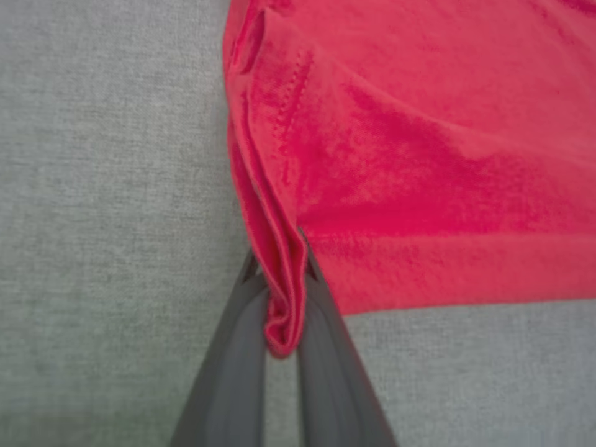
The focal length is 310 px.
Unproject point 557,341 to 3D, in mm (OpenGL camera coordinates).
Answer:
(118, -54, -138)

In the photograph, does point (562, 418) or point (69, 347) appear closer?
point (69, 347)

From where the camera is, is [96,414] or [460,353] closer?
[96,414]

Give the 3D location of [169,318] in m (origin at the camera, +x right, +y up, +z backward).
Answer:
(-0.044, -0.033, -0.102)

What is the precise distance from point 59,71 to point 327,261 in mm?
127

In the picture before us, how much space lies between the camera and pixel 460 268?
0.132m

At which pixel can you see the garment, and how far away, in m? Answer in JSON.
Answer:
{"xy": [451, 185], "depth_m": 0.138}

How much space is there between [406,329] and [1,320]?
14.0 centimetres

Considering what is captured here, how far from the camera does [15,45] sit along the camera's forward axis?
108 millimetres

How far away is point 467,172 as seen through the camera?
0.456ft

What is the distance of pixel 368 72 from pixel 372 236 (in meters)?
0.079

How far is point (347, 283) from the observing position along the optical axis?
11.7 centimetres

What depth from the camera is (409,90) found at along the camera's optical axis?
0.482ft

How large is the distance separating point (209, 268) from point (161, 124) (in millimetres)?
58

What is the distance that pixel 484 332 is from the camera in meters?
0.129

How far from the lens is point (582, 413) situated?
137 mm

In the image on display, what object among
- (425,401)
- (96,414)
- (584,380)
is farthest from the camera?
(584,380)

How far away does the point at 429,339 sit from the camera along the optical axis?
12.2cm
